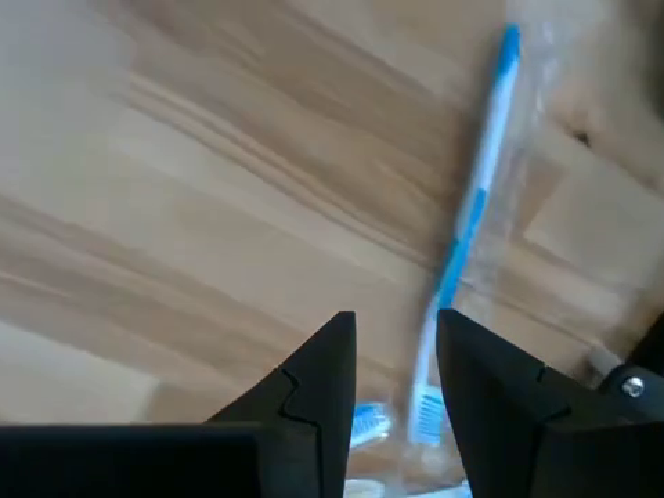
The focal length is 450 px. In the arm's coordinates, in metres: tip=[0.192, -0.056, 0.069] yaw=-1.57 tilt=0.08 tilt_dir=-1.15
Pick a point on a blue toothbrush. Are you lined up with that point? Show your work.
Blue toothbrush: pixel (469, 235)
Where the gripper would land: (371, 230)
Gap right in the image ≈ 0.041 m
Gap up in the image ≈ -0.002 m
Image right, in the arm's axes = (cos(yaw), sin(yaw)) = (cos(-1.57), sin(-1.57)) = (0.001, -1.000)
Image up, in the arm's axes = (-sin(yaw), cos(yaw)) = (1.000, 0.001)
Move = gap right * image right + gap up * image up = 0.041 * (0.001, -1.000) + (-0.002) * (1.000, 0.001) = (-0.002, -0.041) m
Target = tip + move = (0.192, -0.056) + (-0.002, -0.041) = (0.190, -0.097) m
Distance to move = sqrt((-0.002)^2 + (-0.041)^2) = 0.041 m
Lined up (within 0.02 m)? 0.041 >= 0.02, so no
